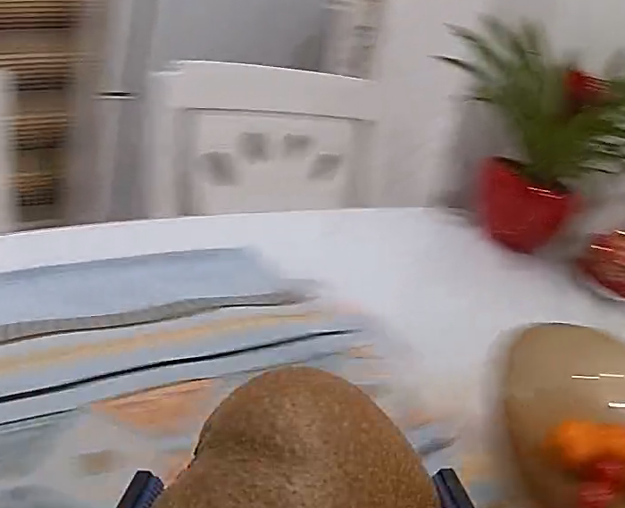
The depth at pixel <501, 279> is 69.3 cm.
The depth at pixel <328, 260> is 61.4 cm.
The depth at pixel <122, 213> is 120.6 cm.
The depth at pixel <315, 113> is 80.2 cm.
The depth at pixel <348, 312> is 49.5 cm.
